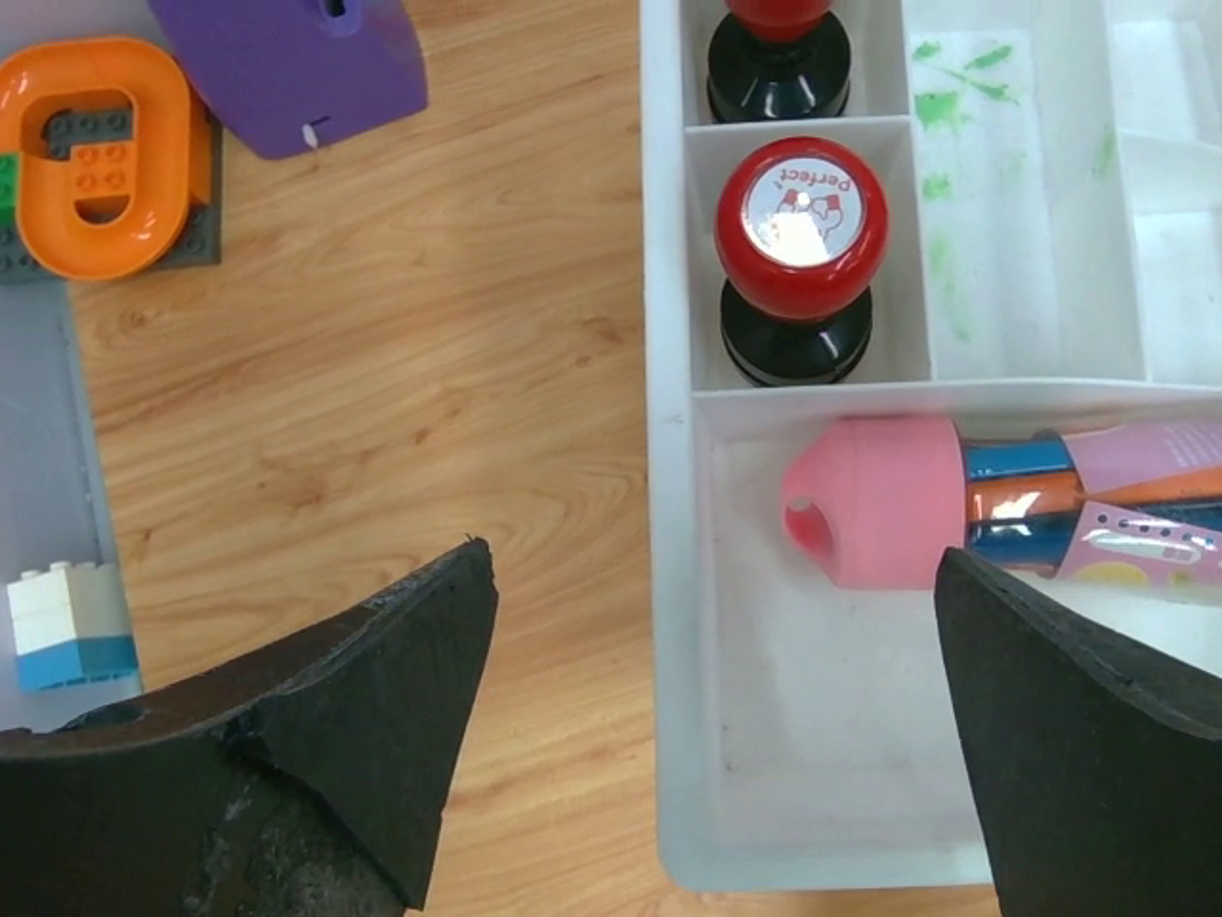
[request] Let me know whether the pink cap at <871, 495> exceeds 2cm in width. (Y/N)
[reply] Y
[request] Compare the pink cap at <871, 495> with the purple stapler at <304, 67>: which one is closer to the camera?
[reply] The pink cap, it seems.
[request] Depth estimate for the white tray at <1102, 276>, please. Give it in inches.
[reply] Around 8.3in.
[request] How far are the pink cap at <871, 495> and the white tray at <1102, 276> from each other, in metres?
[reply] Just about 0.088m.
